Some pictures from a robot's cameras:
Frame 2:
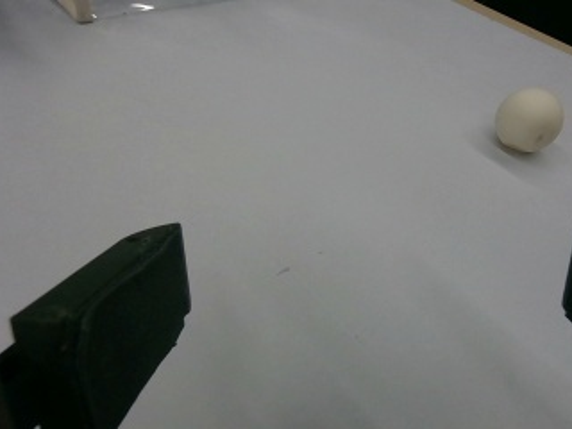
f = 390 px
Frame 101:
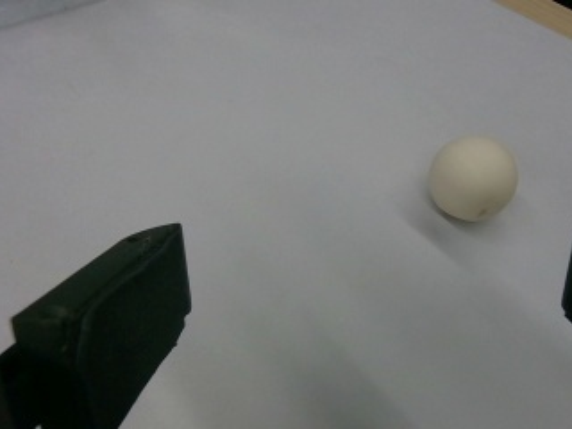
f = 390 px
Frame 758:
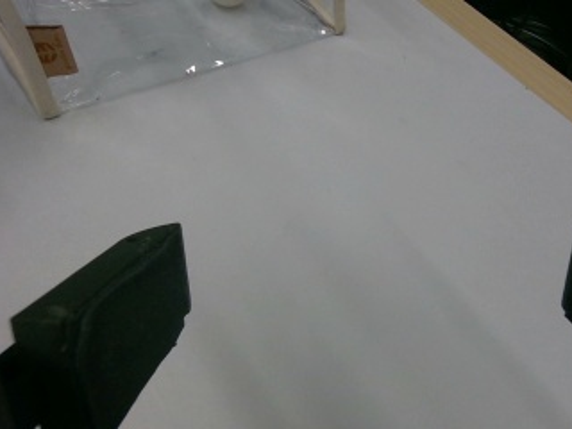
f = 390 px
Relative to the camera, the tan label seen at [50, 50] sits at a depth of 226 mm.
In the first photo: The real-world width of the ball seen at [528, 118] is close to 39 mm.
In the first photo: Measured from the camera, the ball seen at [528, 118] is 233 mm away.
